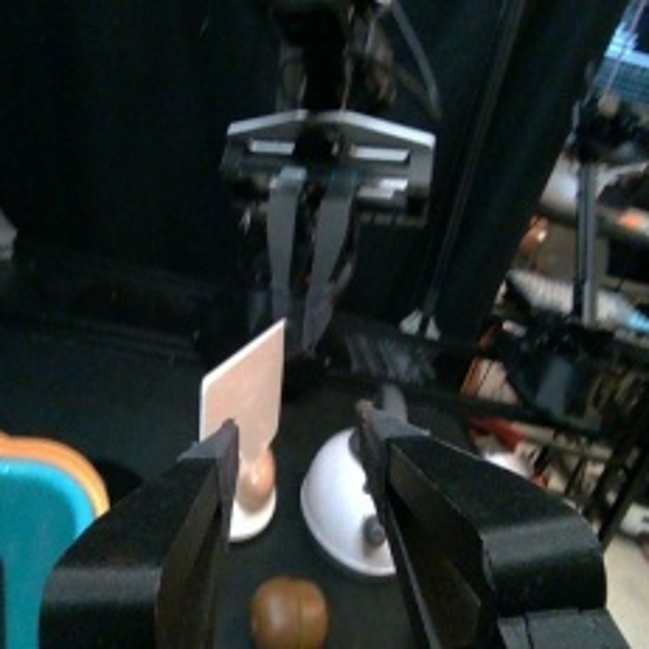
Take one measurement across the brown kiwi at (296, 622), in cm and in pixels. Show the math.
Physical size ≈ 6.3 cm
Edges: (251, 622), (327, 622)
Size in pixels = 327 − 251 = 76 px
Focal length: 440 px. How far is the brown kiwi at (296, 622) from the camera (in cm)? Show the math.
Depth = focal length × physical size ÷ size in pixels = 440 × 6.3 ÷ 76 = 36.5 cm
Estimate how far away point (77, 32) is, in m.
0.757
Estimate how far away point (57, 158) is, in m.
0.823
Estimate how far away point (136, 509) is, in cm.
9.0
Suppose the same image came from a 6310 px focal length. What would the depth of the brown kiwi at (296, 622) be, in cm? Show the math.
Depth = focal length × physical size ÷ size in pixels = 6310 × 6.3 ÷ 76 = 523.1 cm
